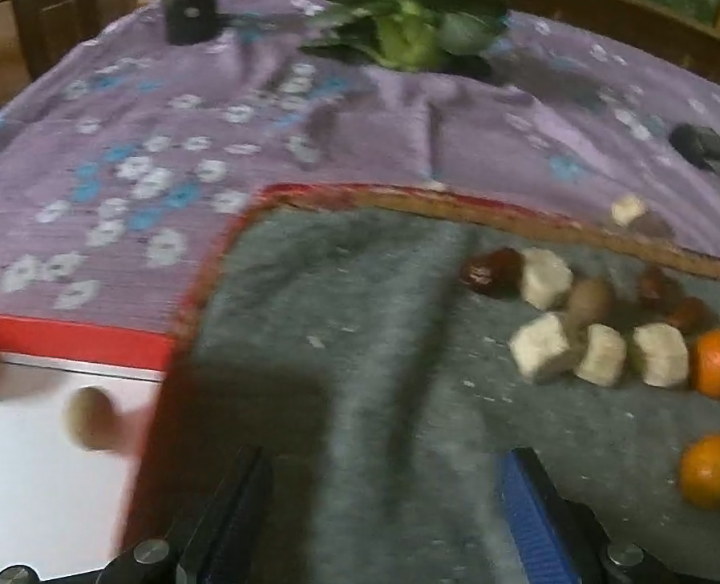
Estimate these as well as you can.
Question: Camera distance of the spot at (576, 356)? Answer in mm. No need to be exact. Digits only.
Answer: 194

Question: Camera distance of the spot at (640, 100)? Answer in mm. No need to be exact. Digits only.
Answer: 443

Question: Camera distance of the spot at (386, 388)? Answer in mm. No need to be exact. Digits only.
Answer: 192

Question: Camera distance of the spot at (403, 569)? Answer in mm. No need to be exact. Digits only.
Answer: 146

Question: Camera distance of the spot at (395, 336)? Answer in mm. No need to be exact. Digits only.
Answer: 209

Question: Camera distance of the spot at (466, 108)? Answer in mm. No need to be exact. Digits only.
Answer: 364

